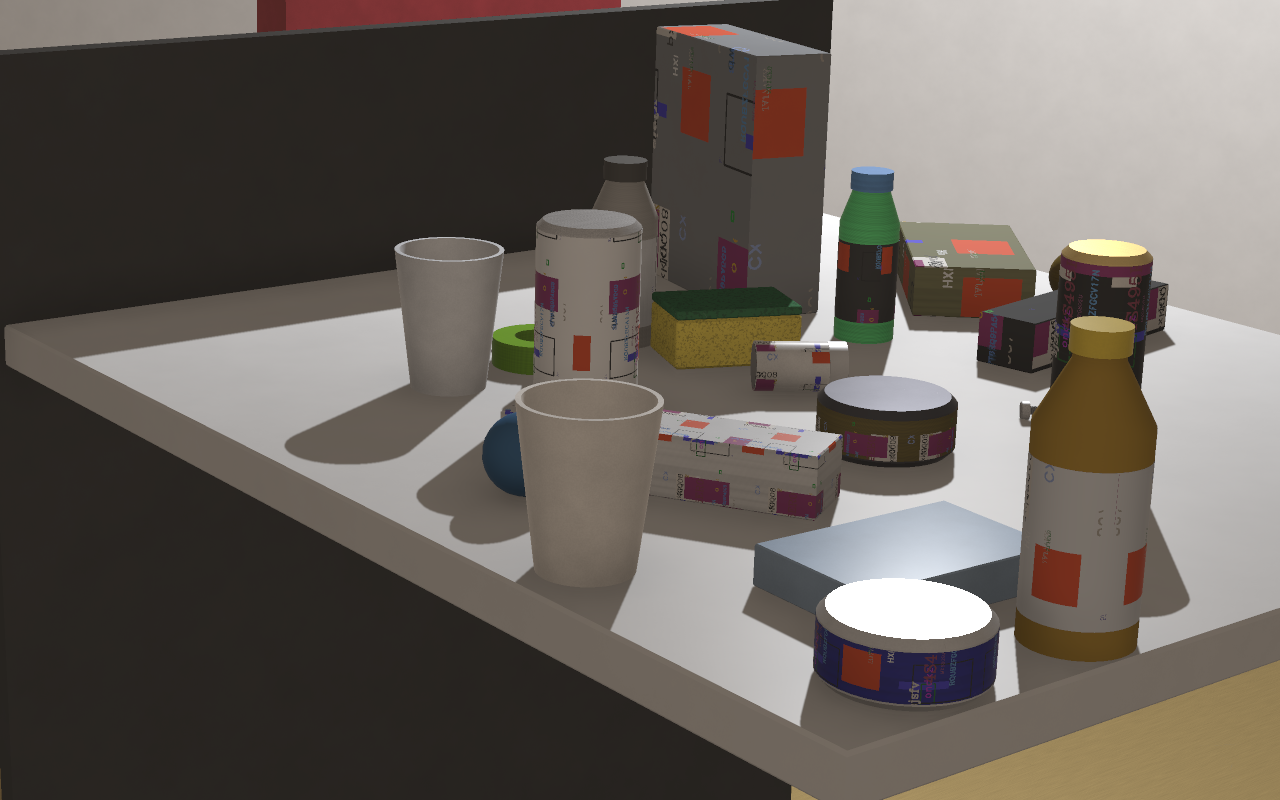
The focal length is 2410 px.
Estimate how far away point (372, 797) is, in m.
1.988
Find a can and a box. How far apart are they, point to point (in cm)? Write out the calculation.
Can: at (906, 644), depth: about 107.5 cm
Box: at (962, 268), depth: about 177.3 cm
Difference across the image: about 23.8 cm
Depth difference = 177.3 - 107.5 = 69.8 cm
Straight-line distance = sqrt(difference across the image^2 + depth difference^2) = sqrt(23.8^2 + 69.8^2) = 73.7 cm
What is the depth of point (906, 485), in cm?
139.8
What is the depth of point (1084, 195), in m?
4.424
